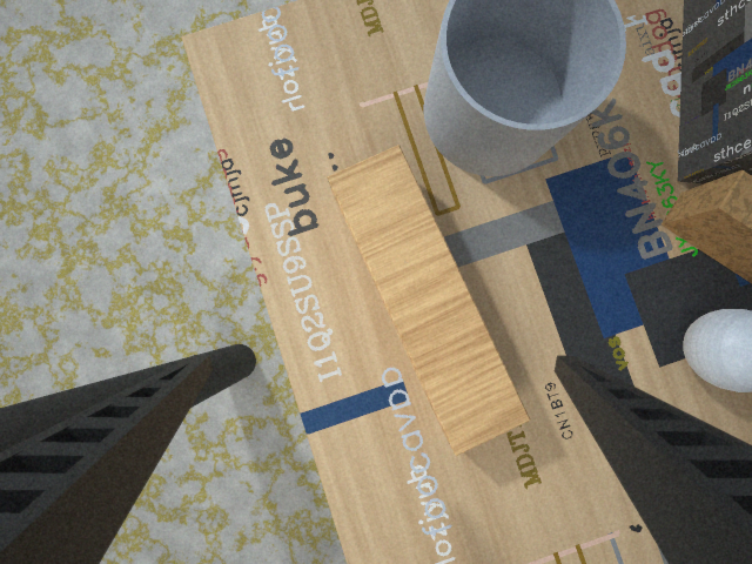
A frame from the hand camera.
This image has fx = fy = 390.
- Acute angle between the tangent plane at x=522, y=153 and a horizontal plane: 89 deg
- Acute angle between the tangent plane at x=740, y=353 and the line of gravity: 52 deg
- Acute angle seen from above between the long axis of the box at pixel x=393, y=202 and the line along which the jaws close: 65 deg
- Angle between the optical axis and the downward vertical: 4 deg
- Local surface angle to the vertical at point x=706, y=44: 0 deg
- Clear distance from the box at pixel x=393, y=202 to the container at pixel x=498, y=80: 2.6 cm
